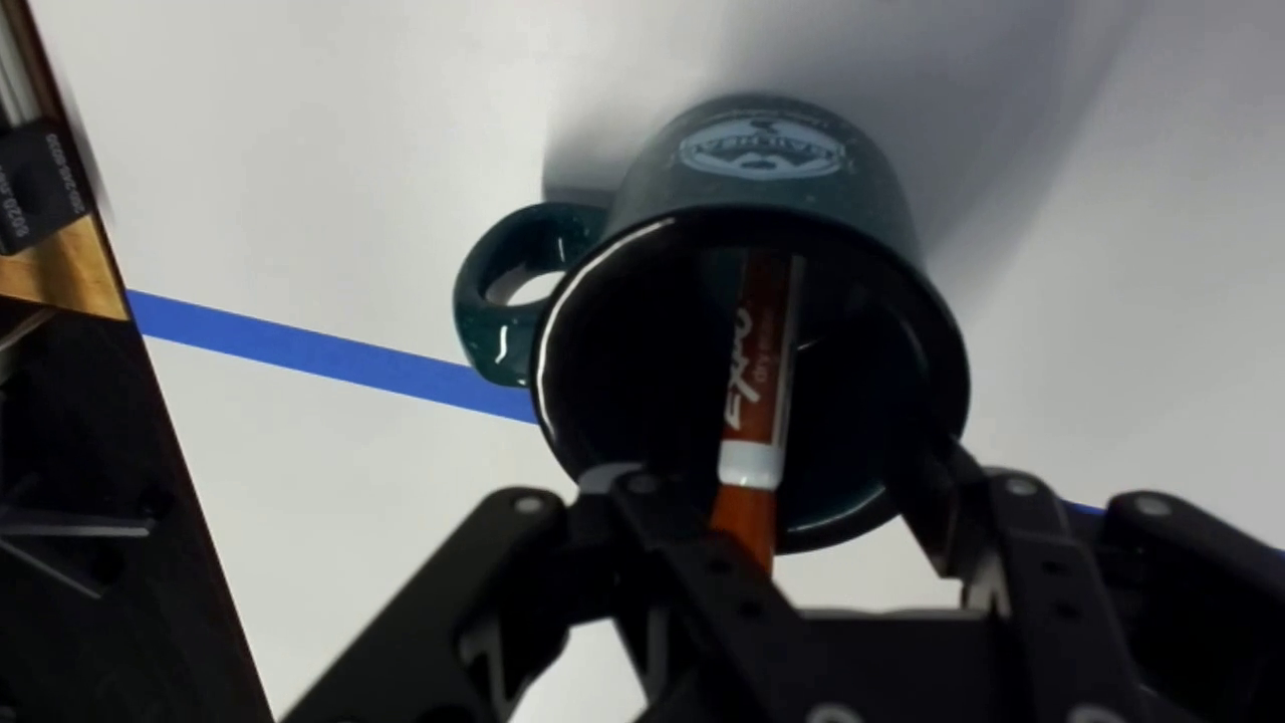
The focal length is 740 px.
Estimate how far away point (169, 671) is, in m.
2.234
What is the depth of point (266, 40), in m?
0.232
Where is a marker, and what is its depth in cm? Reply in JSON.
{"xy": [759, 375], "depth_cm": 18.6}
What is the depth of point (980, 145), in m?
0.218
